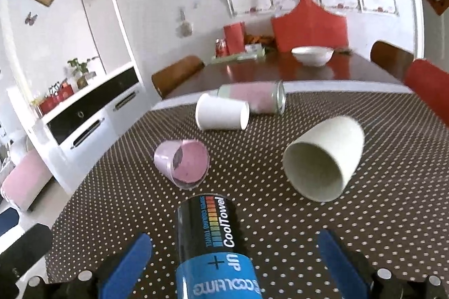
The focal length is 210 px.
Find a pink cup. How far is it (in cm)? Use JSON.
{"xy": [183, 161], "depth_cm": 28.4}
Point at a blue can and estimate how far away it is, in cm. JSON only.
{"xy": [217, 282], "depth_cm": 12.6}
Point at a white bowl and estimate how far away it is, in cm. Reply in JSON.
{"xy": [311, 56], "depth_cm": 65.0}
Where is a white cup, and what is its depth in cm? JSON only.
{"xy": [321, 162], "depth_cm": 25.3}
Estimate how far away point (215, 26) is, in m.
1.124
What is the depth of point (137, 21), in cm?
113.0
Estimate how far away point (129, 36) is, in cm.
122.3
